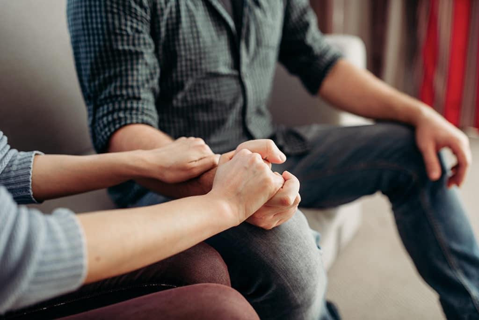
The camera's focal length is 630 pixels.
How long is the ribbed cuff at (58,258) (inches)? Tell me briefly.
Approximately 4.3 inches.
the depth at the ribbed cuff at (58,258) (inches)? Tell me briefly.
That's 30.2 inches.
